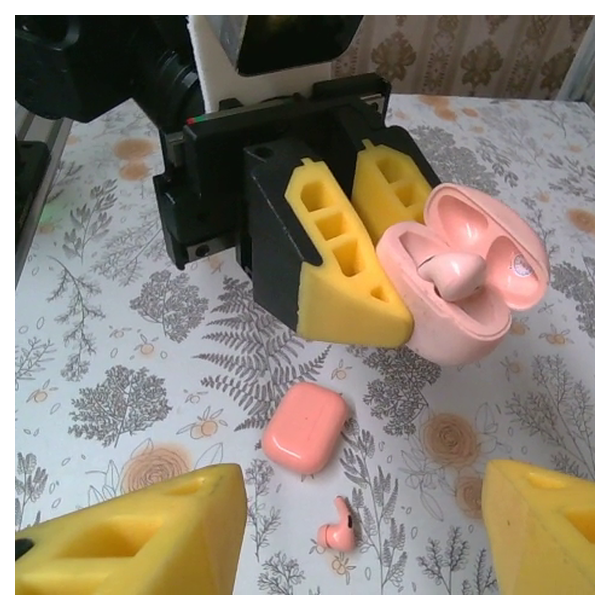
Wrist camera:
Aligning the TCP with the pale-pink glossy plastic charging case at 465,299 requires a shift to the right.
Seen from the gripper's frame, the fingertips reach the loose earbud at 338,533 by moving 0.012 meters left, 0.162 meters down and 0.119 meters forward.
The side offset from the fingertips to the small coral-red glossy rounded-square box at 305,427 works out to 0.034 meters left.
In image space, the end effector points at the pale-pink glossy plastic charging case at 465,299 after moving up.
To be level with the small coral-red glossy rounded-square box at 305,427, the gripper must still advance 0.170 meters.
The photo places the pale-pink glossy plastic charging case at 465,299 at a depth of 0.139 meters.
